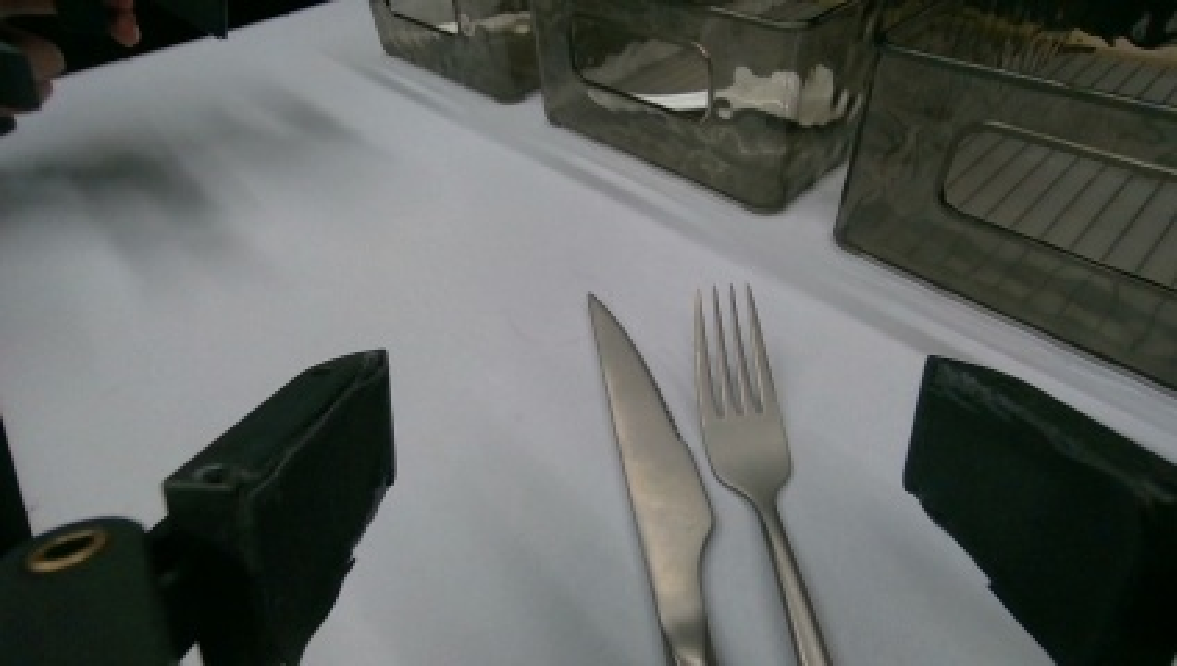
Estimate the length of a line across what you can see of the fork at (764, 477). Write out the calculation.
Real size ~ 1.8 cm
Opposite edges: (727, 485), (790, 473)
Size in pixels = sqrt((790 - 727)**2 + (485 - 473)**2) = 64 px
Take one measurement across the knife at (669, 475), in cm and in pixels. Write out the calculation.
Real size ~ 2.0 cm
Opposite edges: (629, 485), (697, 469)
Size in pixels = sqrt((697 - 629)**2 + (485 - 469)**2) = 70 px
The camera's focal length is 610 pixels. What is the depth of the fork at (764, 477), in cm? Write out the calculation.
Depth = focal length * real size / size in pixels = 610 * 1.8 / 64 = 17.2 cm
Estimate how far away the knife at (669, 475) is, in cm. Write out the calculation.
Depth = focal length * real size / size in pixels = 610 * 2.0 / 70 = 17.4 cm
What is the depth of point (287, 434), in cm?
6.5
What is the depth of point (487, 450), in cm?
18.4
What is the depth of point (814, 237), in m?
0.239
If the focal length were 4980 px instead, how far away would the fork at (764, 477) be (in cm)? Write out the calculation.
Depth = focal length * real size / size in pixels = 4980 * 1.8 / 64 = 140.1 cm
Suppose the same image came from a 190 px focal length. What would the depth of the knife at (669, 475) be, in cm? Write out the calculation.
Depth = focal length * real size / size in pixels = 190 * 2.0 / 70 = 5.4 cm
